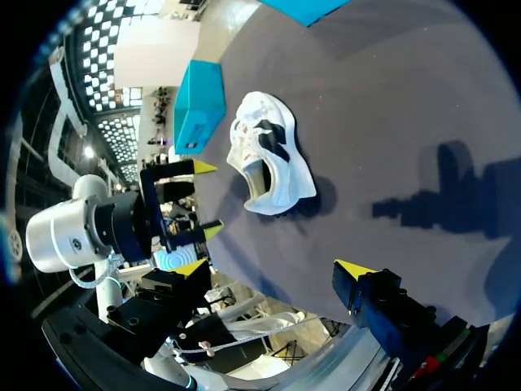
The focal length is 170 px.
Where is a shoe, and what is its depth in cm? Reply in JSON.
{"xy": [269, 159], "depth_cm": 27.1}
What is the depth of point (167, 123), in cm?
581.1
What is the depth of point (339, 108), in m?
0.240
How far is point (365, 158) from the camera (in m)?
0.225
